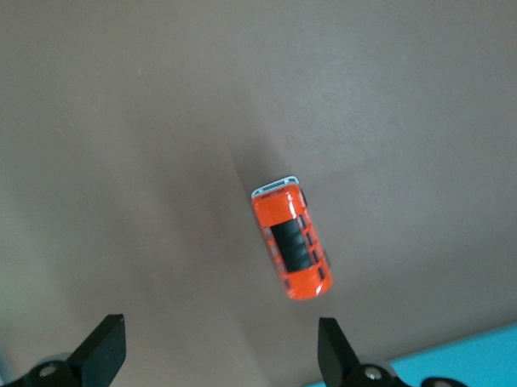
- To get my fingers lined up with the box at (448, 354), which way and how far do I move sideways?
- right: 0.232 metres
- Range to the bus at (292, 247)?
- 0.311 metres
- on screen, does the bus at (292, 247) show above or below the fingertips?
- above
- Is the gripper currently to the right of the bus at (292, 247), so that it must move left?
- no
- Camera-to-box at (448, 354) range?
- 0.355 metres
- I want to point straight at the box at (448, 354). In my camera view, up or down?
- down
